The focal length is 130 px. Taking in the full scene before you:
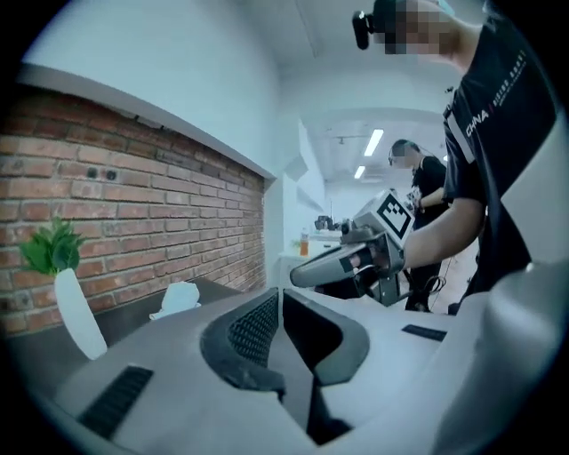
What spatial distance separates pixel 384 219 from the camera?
0.147 m

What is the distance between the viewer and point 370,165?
367.2cm

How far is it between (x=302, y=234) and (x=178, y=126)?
0.984 m

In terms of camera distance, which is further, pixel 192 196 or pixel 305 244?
pixel 305 244

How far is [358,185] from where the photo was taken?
12.930 ft

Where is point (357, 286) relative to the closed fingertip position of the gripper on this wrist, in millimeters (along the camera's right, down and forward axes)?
(95, 32, 51)

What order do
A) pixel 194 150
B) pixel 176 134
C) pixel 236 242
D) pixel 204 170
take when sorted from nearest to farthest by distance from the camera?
pixel 176 134
pixel 194 150
pixel 204 170
pixel 236 242

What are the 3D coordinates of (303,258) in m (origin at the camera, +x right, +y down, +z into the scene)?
(0.155, 0.256, 0.988)

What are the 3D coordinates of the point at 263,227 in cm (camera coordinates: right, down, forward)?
(-18.2, 2.5, 124.2)

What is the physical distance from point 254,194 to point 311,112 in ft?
3.286

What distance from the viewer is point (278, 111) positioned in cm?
116.0

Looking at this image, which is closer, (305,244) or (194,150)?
(194,150)

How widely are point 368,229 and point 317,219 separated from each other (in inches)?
145.95

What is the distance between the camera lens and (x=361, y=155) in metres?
3.279

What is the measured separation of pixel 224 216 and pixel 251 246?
0.365m

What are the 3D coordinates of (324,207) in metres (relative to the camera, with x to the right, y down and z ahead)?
(1.403, -0.566, 4.354)

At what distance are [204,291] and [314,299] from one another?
56.8 centimetres

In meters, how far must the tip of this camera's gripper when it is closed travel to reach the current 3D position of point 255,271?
1.084

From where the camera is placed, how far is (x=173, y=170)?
47.3cm

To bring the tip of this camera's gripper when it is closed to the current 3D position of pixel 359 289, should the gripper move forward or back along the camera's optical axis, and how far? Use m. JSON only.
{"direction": "forward", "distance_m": 0.051}

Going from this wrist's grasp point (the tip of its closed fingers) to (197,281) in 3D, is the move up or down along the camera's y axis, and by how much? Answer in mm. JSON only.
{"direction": "down", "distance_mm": 220}

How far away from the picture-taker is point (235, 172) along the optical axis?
86.3 centimetres

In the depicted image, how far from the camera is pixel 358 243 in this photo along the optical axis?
167mm

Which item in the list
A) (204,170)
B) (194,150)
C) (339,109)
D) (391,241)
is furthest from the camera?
(339,109)

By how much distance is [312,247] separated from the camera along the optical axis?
116.6 cm

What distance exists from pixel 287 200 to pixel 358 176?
12.064 feet

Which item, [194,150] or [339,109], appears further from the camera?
[339,109]
